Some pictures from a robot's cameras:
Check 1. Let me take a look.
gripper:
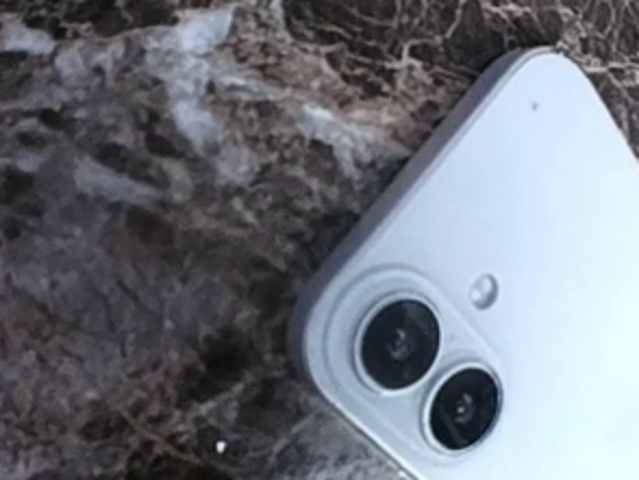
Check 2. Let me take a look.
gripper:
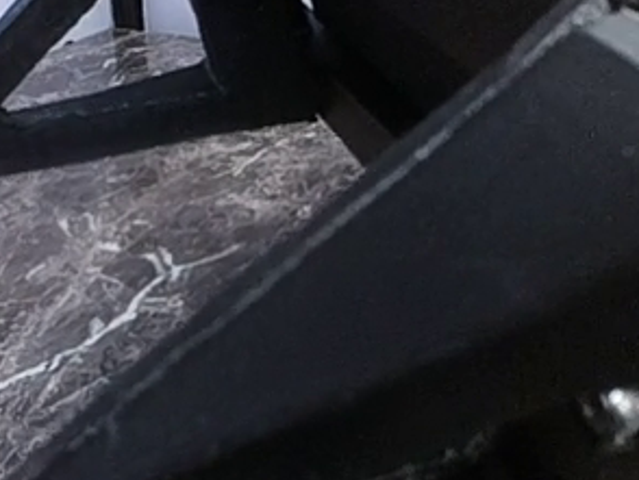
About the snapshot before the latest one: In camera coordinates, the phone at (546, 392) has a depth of 12.6 cm.
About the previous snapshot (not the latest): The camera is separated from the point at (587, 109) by 12.2 cm.
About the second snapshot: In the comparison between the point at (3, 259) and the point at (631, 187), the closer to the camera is the point at (631, 187).
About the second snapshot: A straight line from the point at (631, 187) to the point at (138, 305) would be 35.2 cm long.
